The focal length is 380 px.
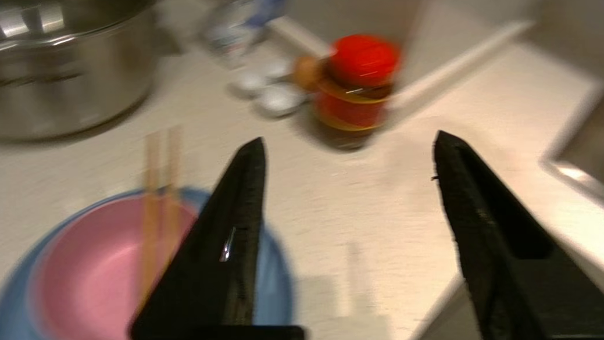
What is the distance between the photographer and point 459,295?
0.330 metres

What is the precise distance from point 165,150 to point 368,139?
8.76 inches

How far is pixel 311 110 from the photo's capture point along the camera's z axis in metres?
0.475

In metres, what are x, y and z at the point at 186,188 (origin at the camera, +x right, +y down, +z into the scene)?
(-0.108, 0.017, 0.362)

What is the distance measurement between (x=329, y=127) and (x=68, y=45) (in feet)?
0.818

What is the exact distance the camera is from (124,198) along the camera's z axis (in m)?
0.310

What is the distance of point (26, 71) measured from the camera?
1.055 feet

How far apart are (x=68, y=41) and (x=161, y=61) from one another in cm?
19.8

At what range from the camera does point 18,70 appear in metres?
0.318

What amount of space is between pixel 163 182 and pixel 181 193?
0.133 feet

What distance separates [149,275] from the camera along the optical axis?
0.285 meters

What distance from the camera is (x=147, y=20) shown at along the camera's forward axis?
1.222 ft

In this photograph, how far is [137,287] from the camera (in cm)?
29.1

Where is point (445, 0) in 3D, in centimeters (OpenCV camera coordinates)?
(15.6, -18.4, 39.9)
